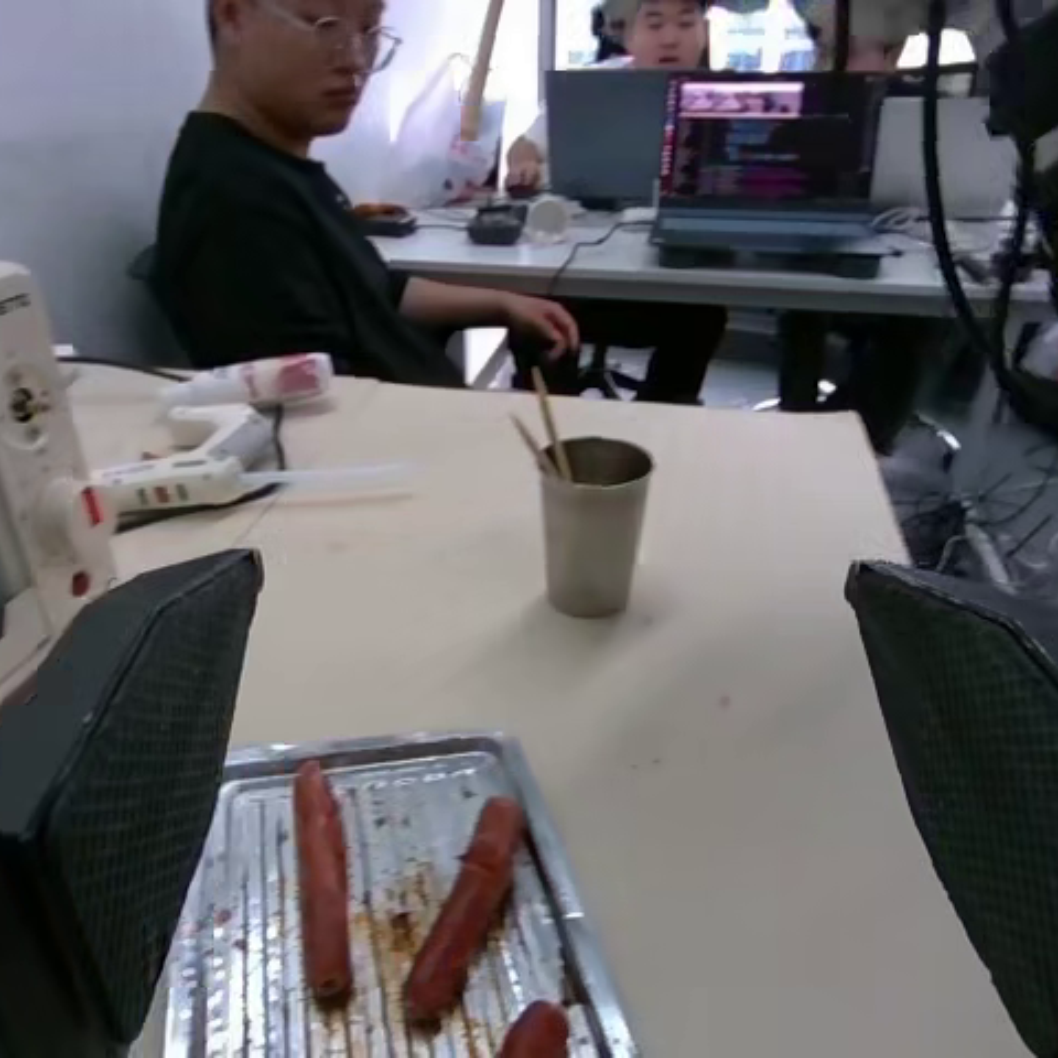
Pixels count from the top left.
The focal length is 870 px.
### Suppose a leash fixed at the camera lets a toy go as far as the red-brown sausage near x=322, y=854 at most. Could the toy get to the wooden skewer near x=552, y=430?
no

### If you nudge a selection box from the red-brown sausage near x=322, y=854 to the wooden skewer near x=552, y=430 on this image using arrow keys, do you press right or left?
right

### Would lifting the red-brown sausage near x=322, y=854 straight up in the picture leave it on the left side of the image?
yes

